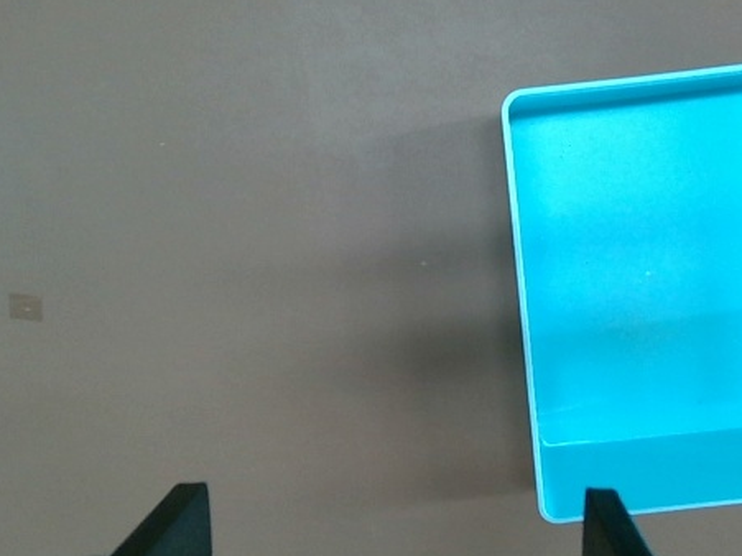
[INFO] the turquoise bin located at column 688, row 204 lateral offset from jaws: Right by 0.217 m.
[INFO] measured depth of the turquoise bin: 0.528 m.
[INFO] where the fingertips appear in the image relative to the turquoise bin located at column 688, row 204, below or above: Below.
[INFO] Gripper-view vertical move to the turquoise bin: Up.
